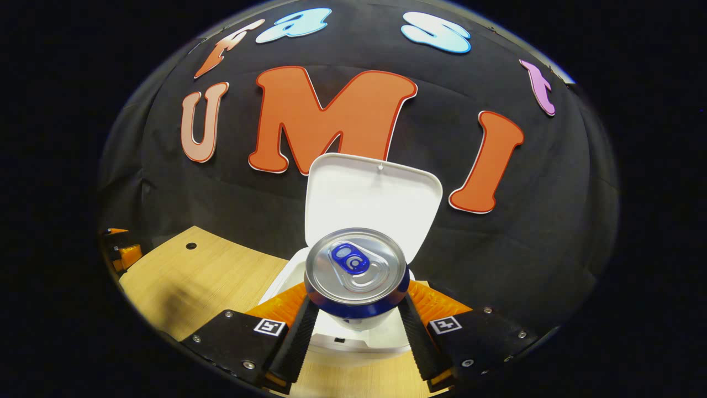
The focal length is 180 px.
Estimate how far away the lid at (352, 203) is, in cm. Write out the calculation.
Physical size ≈ 19.0 cm
Edges: (306, 196), (434, 217)
Size in pixels = √((434 − 306)² + (217 − 196)²) = 130 px
Distance from the camera = focal length × physical size ÷ size in pixels = 180 × 19.0 ÷ 130 = 26.3 cm
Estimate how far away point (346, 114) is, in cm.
31.9
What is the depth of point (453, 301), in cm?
8.8
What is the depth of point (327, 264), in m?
0.095
